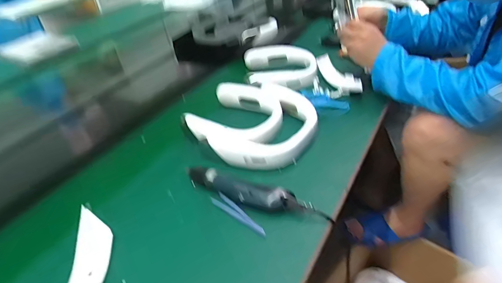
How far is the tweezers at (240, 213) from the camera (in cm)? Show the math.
Edge pixels: (210, 197), (266, 235)
Actual size across the view ≈ 11.2 cm
Apparent size = √((266 - 210)² + (235 - 197)²) = 68 px
Focal length ≈ 310 px
Distance = focal length × actual size / apparent size = 310 × 11.2 / 68 = 51.1 cm
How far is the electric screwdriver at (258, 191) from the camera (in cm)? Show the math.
Edge pixels: (188, 174), (313, 210)
Actual size across the view ≈ 22.6 cm
Apparent size = √((313 - 188)² + (210 - 174)²) = 130 px
Distance = focal length × actual size / apparent size = 310 × 22.6 / 130 = 53.9 cm
